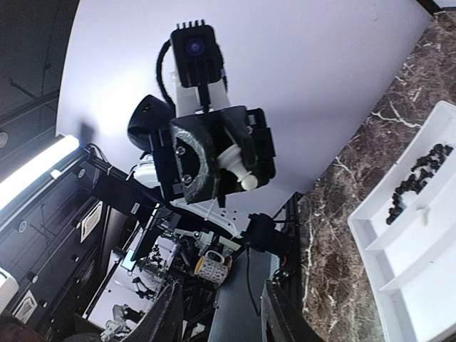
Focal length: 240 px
the small white pawn seen at [230, 159] forward separation from fingertips along the gripper's pointing direction (centimeters): 5.1
the white tray seen at [409, 256] forward separation from fingertips along the gripper's pointing direction (centimeters): 12.4
claw alignment to the small white pawn seen at [230, 159] (centimeters; use signs: + is left and down): -0.4, -4.0
fingertip-to-white tray seen at [409, 256] lateral offset (centimeters; use signs: + is left): -26.7
